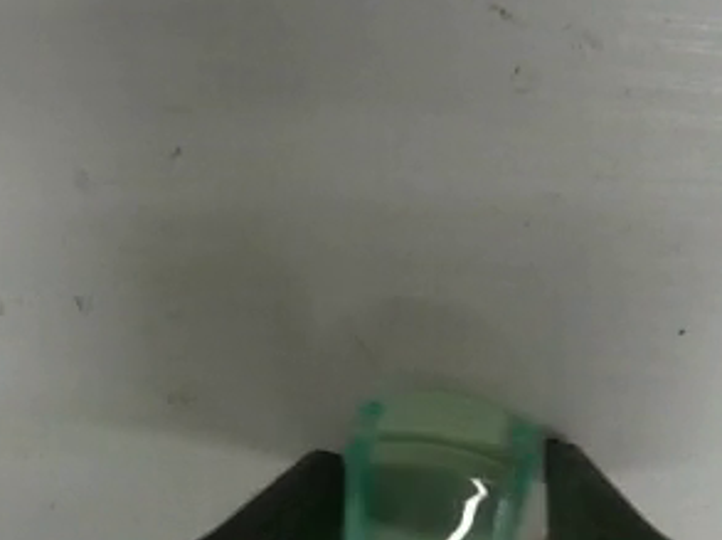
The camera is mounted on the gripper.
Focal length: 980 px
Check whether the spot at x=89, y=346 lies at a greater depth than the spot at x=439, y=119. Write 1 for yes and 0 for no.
1

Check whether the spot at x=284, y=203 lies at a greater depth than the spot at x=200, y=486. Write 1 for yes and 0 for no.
0

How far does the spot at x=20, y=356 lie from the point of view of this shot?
Estimated at 15.5 cm.

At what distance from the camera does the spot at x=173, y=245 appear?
That's 14.1 cm.

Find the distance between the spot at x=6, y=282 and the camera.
14.9 cm, roughly.

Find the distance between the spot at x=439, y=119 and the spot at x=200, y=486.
It's about 7.4 cm.

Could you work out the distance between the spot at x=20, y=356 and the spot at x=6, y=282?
Estimated: 1.3 cm.

